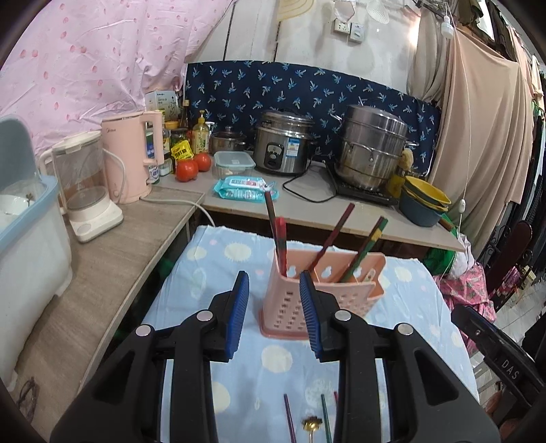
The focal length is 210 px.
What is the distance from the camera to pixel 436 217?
65.9 centimetres

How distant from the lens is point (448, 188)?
89.8 cm

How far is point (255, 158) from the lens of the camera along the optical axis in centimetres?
85.2

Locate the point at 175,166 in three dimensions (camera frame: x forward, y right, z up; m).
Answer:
(0.730, -0.379, 0.211)

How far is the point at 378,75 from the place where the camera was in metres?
0.88

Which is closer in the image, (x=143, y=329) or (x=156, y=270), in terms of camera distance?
(x=143, y=329)

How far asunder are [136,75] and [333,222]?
0.93 m

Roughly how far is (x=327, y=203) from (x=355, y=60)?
0.89m

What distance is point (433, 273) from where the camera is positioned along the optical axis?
31.25 inches

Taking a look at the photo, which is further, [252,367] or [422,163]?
[422,163]

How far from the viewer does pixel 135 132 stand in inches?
16.39

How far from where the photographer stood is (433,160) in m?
0.88

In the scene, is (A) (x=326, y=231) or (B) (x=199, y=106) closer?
(A) (x=326, y=231)

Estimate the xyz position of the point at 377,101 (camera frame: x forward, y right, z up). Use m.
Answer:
(0.867, 0.541, 0.627)

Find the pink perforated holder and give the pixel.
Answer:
[321,283]

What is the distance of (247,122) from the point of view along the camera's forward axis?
1029 millimetres

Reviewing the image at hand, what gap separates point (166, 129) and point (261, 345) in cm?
85.8

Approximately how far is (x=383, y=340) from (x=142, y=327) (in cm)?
9.5
